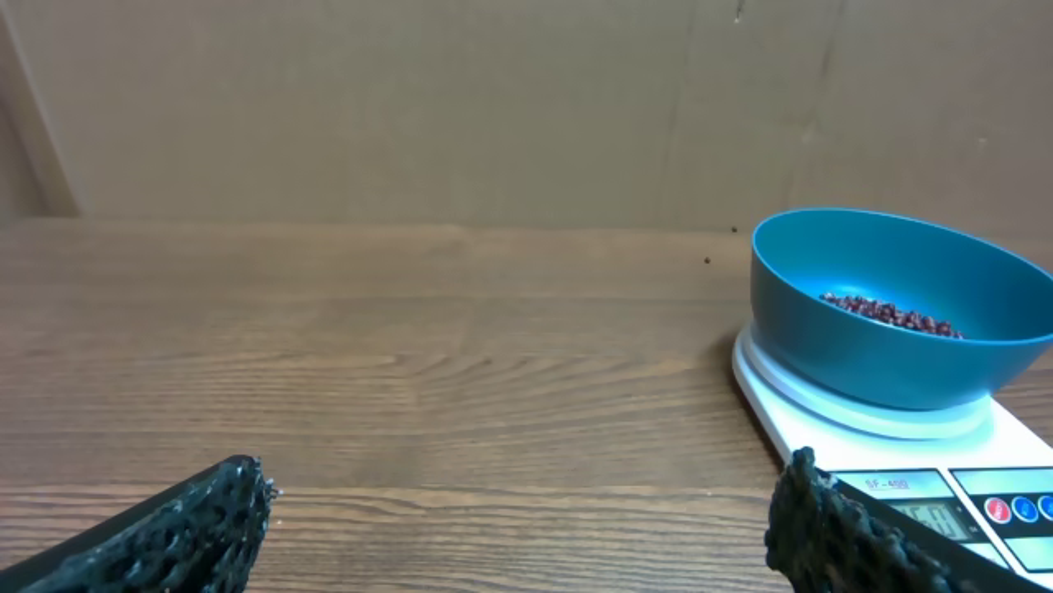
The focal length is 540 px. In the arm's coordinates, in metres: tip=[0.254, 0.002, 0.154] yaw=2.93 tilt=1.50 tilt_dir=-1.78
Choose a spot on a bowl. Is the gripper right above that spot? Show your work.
Bowl: pixel (897, 305)
Spot straight below the gripper: below the image
Error right in the image: about 0.275 m
Error up in the image: about 0.269 m
Image right, in the arm's axes = (cos(yaw), sin(yaw)) = (cos(2.93), sin(2.93)) = (-0.978, 0.210)
Image up, in the arm's axes = (-sin(yaw), cos(yaw)) = (-0.210, -0.978)
Move = error right * image right + error up * image up = 0.275 * (-0.978, 0.210) + 0.269 * (-0.210, -0.978) = (-0.325, -0.205) m
Target = tip + move = (0.254, 0.002) + (-0.325, -0.205) = (-0.071, -0.203) m
Length of the move = sqrt((-0.325)^2 + (-0.205)^2) = 0.384 m
Lined up (within 0.02 m)? 0.384 >= 0.02, so no
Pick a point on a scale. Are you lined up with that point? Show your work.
Scale: pixel (871, 432)
Spot straight below the gripper: below the image
Error right in the image: about 0.200 m
Error up in the image: about 0.158 m
Image right, in the arm's axes = (cos(yaw), sin(yaw)) = (cos(2.93), sin(2.93)) = (-0.978, 0.210)
Image up, in the arm's axes = (-sin(yaw), cos(yaw)) = (-0.210, -0.978)
Move = error right * image right + error up * image up = 0.200 * (-0.978, 0.210) + 0.158 * (-0.210, -0.978) = (-0.229, -0.113) m
Target = tip + move = (0.254, 0.002) + (-0.229, -0.113) = (0.025, -0.111) m
Length of the move = sqrt((-0.229)^2 + (-0.113)^2) = 0.255 m
Lined up (within 0.02 m)? 0.255 >= 0.02, so no
